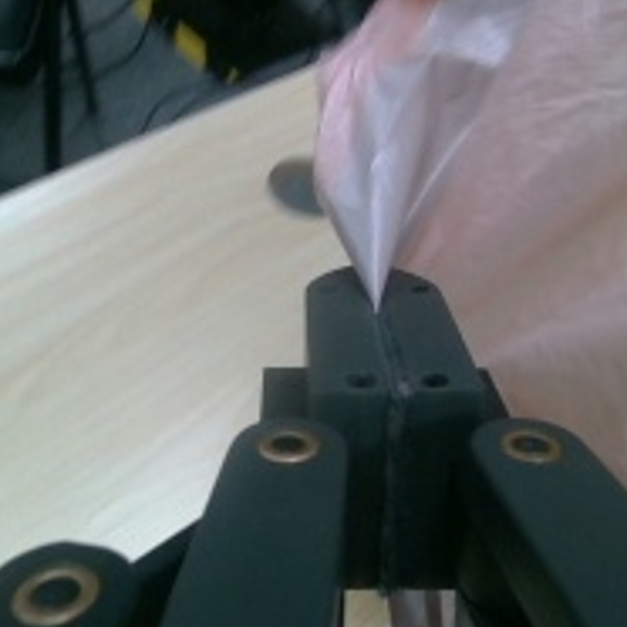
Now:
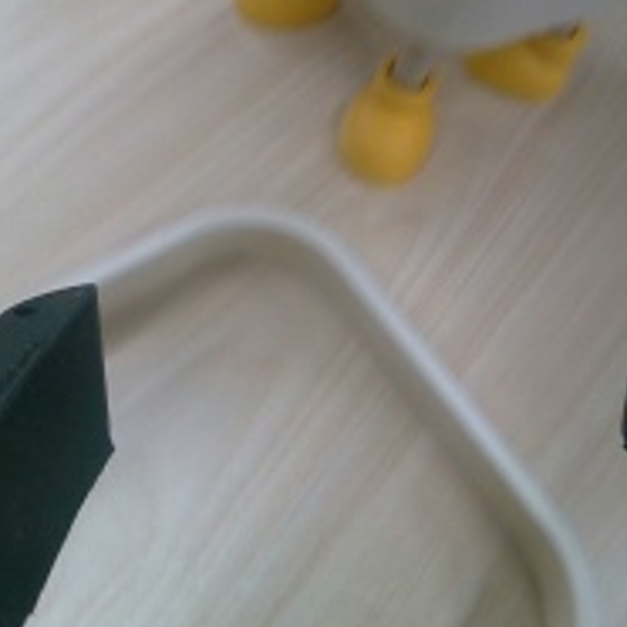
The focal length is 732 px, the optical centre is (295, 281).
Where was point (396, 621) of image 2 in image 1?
out of view
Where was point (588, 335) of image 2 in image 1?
out of view
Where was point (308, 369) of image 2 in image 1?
out of view
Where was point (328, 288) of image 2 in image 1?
out of view
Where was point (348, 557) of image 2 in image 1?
out of view
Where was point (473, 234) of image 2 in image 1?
out of view
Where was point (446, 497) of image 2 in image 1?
out of view
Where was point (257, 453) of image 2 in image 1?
out of view
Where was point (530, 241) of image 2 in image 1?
out of view
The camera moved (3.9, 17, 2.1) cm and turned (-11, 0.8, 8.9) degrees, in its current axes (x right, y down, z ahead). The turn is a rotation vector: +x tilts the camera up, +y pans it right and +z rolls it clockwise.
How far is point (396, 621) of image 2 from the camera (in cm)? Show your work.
Same point in image 1: out of view, so can't triangulate
Depth by eye ≈ 21.2 cm
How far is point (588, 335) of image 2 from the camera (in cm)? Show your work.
Same point in image 1: out of view, so can't triangulate
Depth by eye ≈ 26.5 cm
